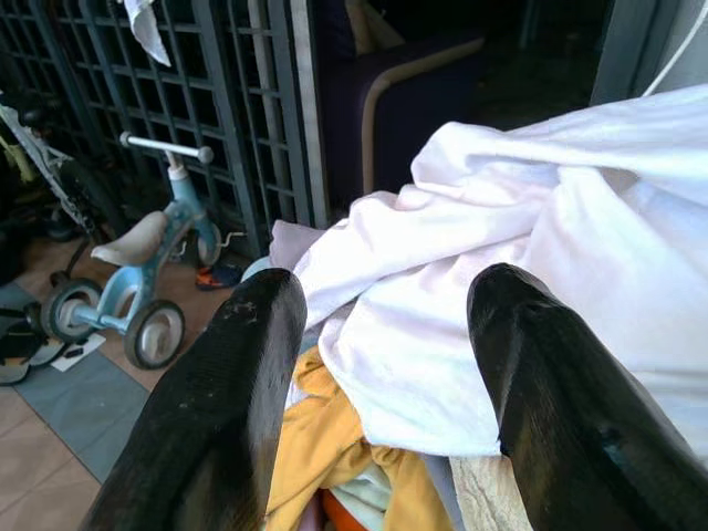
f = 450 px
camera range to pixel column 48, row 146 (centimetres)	132
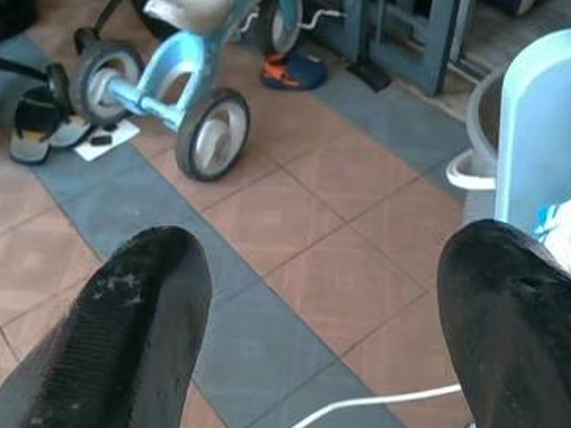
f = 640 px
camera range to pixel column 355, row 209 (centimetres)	112
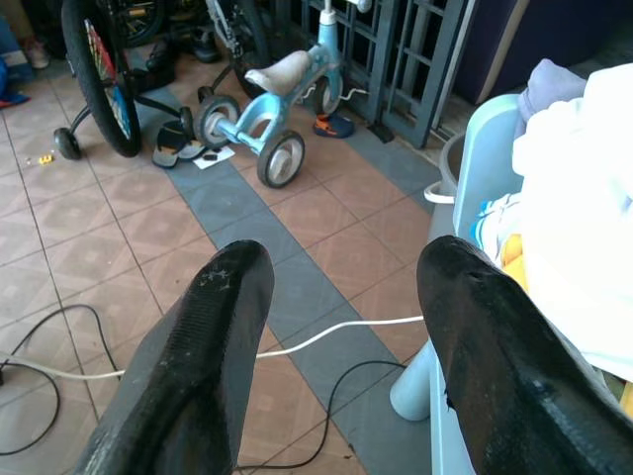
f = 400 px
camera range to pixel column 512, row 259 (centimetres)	30
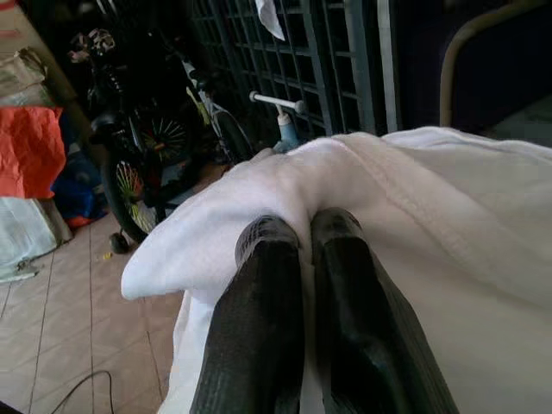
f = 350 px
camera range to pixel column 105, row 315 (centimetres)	121
